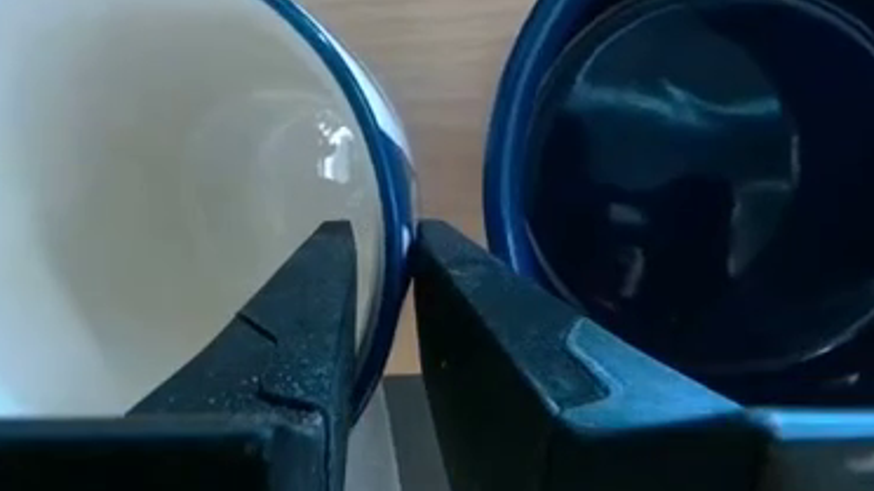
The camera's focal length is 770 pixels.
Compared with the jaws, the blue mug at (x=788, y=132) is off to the right.
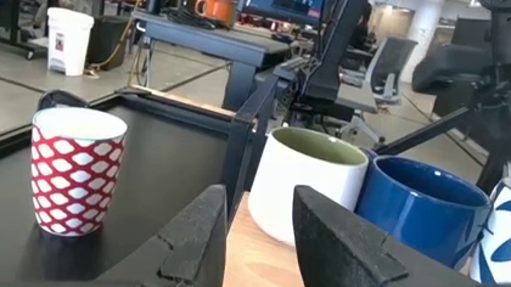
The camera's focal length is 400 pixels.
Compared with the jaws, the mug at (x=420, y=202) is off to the right.
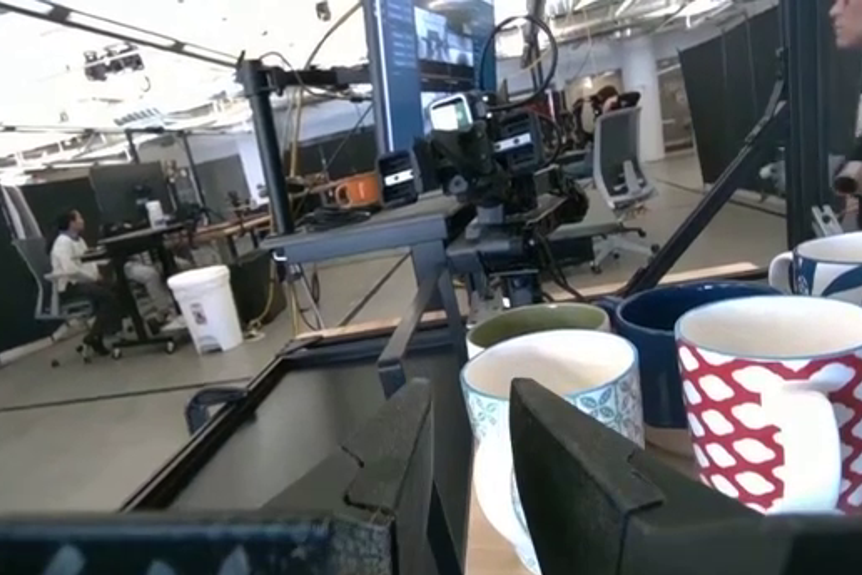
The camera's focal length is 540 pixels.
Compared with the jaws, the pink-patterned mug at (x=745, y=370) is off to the right.
